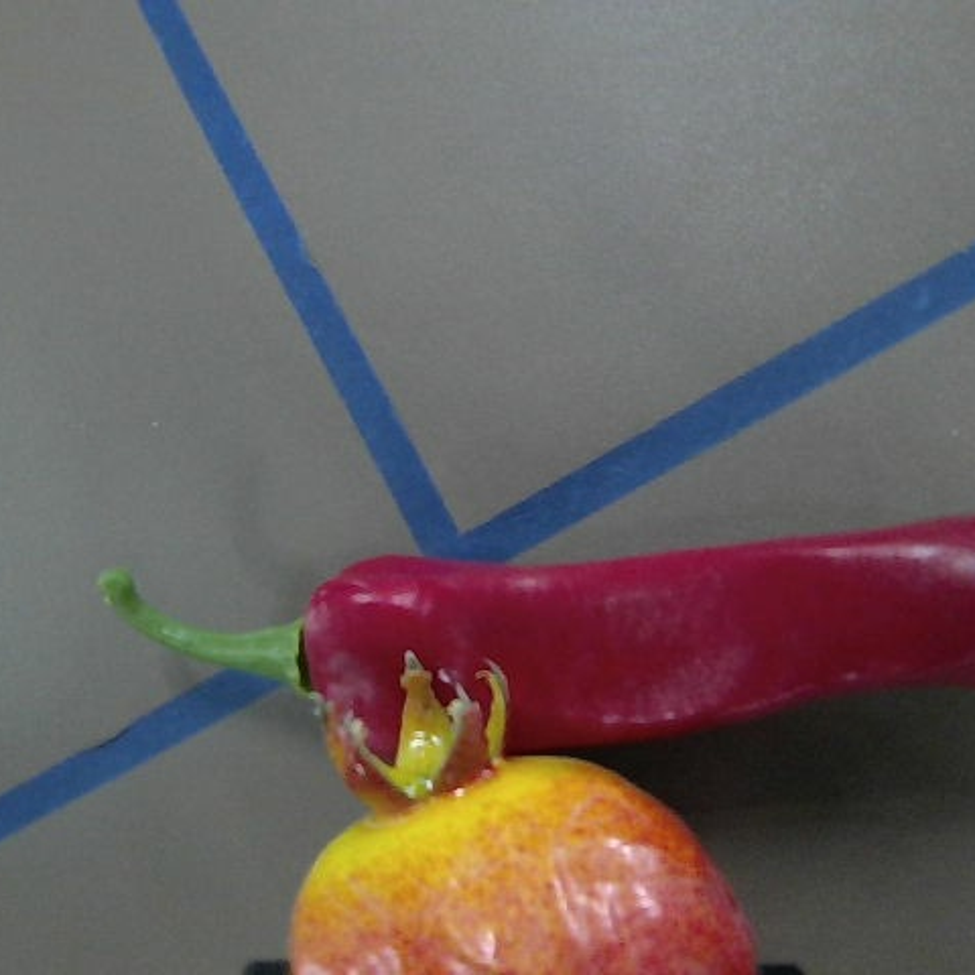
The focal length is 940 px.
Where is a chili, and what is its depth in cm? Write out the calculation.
Pixel: (636, 648)
Endpoints: (595, 563), (606, 741)
Apparent size = √((606 - 595)² + (741 - 563)²) = 178 px
Physical size ≈ 3.1 cm
Depth = focal length · physical size / apparent size = 940 · 3.1 / 178 = 16.4 cm
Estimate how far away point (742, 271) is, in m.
0.196
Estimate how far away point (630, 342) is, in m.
0.201
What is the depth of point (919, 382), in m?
0.183
